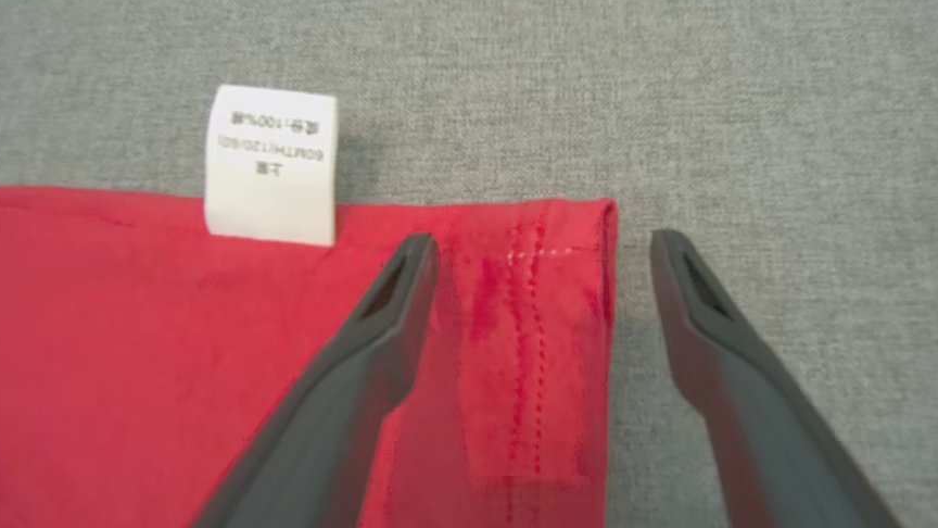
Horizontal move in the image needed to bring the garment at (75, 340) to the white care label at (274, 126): right.
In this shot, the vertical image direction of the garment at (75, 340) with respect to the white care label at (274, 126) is down.
